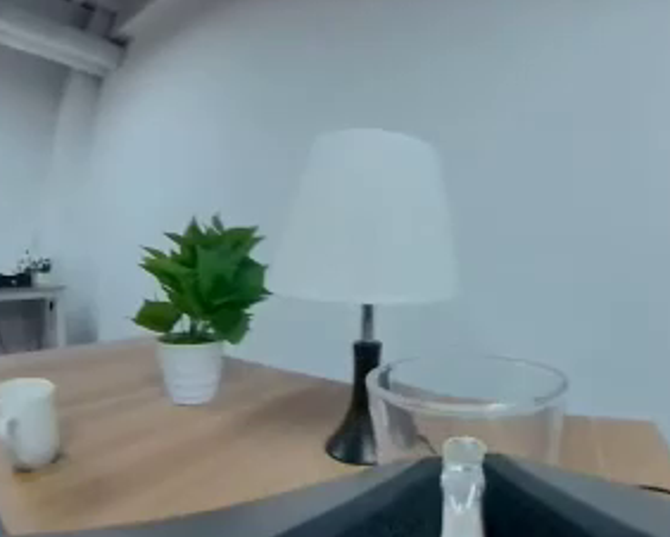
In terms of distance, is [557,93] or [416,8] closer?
[557,93]

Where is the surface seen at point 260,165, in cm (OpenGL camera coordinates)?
(-28.2, 37.4, -134.8)

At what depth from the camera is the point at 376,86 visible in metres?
1.08

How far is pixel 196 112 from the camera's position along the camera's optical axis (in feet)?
5.33

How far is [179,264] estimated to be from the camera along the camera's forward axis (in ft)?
1.75

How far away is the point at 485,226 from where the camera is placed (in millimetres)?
880

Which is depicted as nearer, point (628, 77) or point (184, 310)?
point (184, 310)

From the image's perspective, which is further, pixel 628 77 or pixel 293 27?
pixel 293 27

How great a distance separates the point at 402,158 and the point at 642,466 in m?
0.45

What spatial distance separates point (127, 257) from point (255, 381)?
161.1 centimetres

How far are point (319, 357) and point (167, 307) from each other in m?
0.67

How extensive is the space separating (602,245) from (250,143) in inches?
49.36

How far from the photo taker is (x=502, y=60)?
2.811 feet

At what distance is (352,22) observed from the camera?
45.40 inches

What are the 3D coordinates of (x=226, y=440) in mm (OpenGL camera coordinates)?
(-146, -214, -450)

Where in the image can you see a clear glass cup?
[466,395]

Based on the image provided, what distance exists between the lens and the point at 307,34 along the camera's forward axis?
126.5 centimetres

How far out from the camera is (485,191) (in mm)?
882
